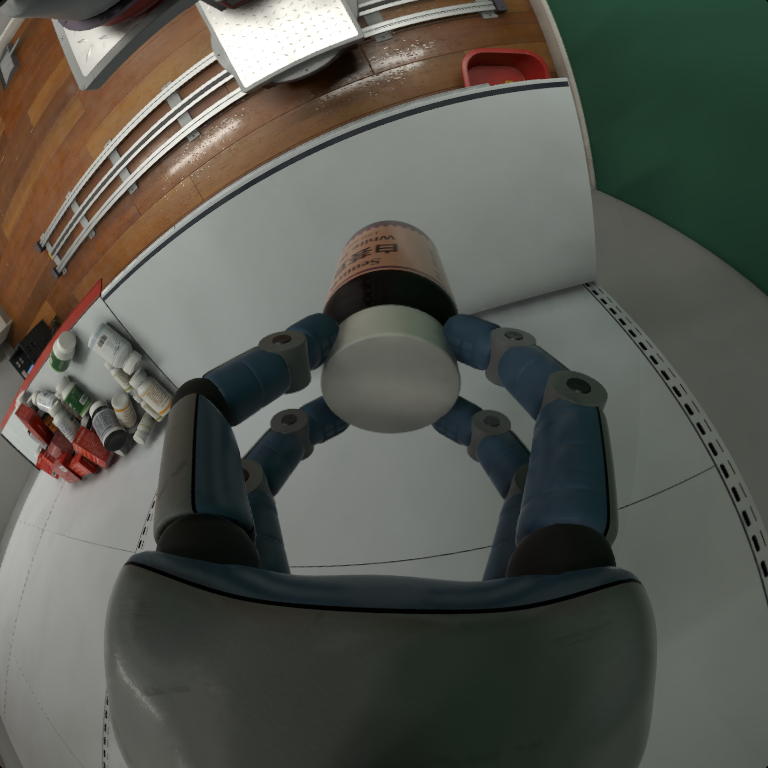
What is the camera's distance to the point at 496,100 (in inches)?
9.85

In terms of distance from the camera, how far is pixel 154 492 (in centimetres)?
45.5

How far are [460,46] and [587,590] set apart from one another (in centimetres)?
143.7

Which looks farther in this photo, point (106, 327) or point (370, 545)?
point (106, 327)

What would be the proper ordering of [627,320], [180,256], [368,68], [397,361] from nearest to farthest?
[397,361] → [627,320] → [180,256] → [368,68]

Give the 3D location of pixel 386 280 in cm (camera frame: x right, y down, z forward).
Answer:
(0.1, -4.1, 12.6)

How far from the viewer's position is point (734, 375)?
12.28 inches

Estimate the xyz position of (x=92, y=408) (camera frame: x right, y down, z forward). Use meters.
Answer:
(-0.685, 0.058, 0.550)

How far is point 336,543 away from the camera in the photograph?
0.29 metres

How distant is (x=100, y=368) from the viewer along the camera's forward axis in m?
0.52

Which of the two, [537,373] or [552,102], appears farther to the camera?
[552,102]

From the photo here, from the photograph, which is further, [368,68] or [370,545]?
[368,68]

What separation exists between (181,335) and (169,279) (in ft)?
0.35

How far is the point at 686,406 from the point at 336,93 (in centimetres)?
134.1

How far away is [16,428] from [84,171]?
1248mm

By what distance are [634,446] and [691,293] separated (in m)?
0.54

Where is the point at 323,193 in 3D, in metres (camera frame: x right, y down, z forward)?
(-0.071, -0.225, 0.336)

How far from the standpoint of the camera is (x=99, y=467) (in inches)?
24.69

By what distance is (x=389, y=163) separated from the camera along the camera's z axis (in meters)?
0.31

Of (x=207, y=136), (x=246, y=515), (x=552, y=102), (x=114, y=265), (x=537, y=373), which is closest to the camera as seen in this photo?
(x=246, y=515)

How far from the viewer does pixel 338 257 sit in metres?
0.40

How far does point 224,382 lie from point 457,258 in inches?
14.88

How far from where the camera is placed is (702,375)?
34.7 centimetres
